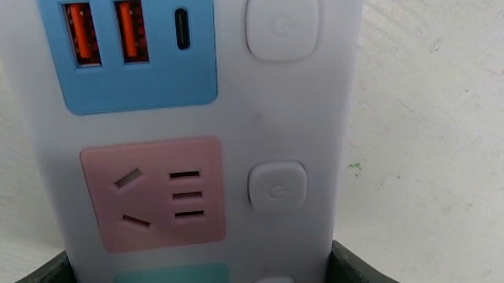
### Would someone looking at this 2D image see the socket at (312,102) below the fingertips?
No.

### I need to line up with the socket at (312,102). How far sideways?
Measured sideways from the fingers, the position of the socket at (312,102) is 27 millimeters to the right.

